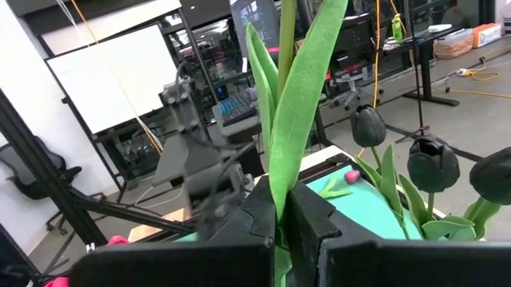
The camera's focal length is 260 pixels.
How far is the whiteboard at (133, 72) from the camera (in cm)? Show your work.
Physical size: about 117.0 cm
Edges: (70, 97), (171, 58)
Apparent size = sqrt((171 - 70)^2 + (97 - 58)^2) = 108 px
Depth = focal length * physical size / apparent size = 260 * 117.0 / 108 = 281.7 cm
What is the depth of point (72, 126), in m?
3.00
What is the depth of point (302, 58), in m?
0.09
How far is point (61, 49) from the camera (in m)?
2.93
